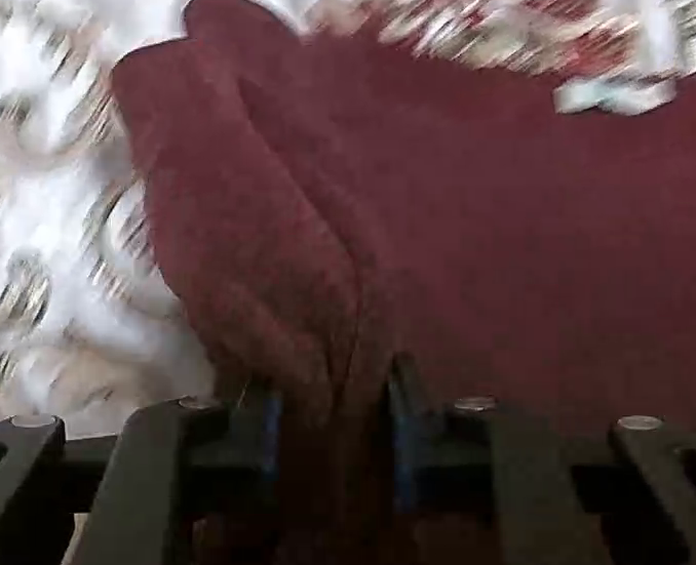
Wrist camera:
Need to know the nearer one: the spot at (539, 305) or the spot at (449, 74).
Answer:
the spot at (539, 305)
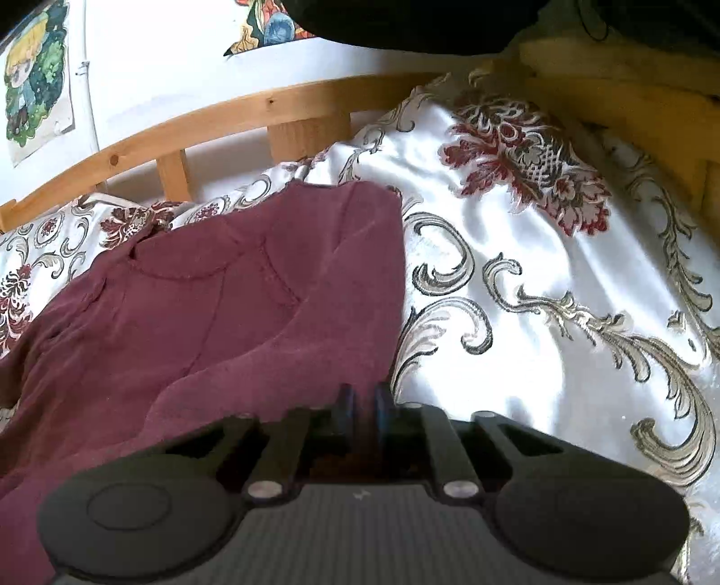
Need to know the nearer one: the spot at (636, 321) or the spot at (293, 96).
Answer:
the spot at (636, 321)
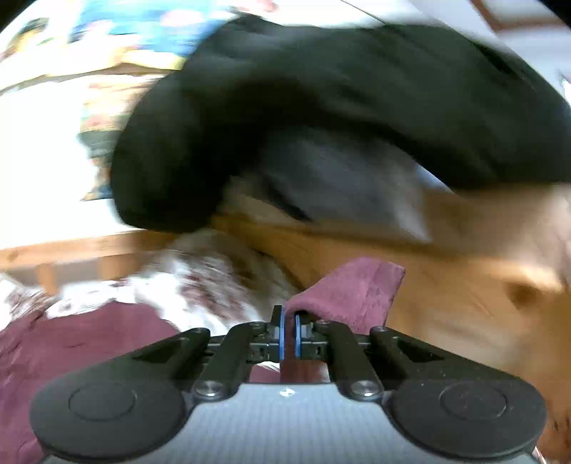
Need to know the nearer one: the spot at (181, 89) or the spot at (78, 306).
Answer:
the spot at (181, 89)
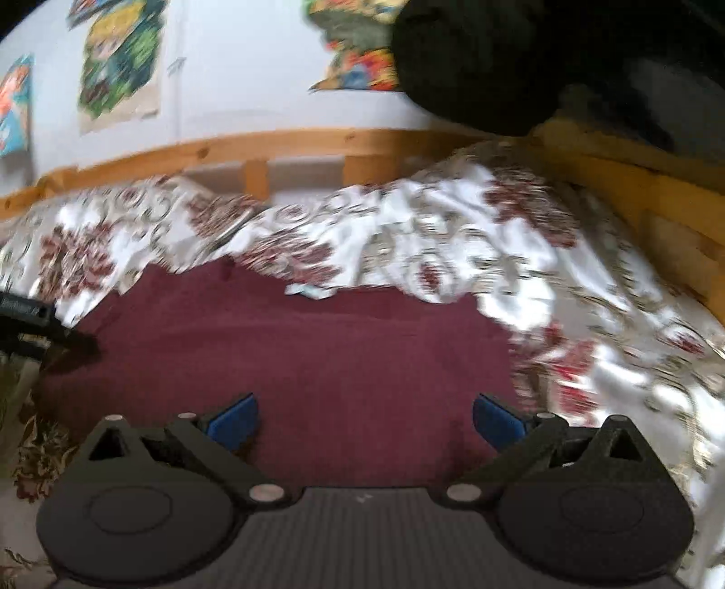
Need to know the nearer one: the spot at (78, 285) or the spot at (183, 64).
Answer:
the spot at (78, 285)
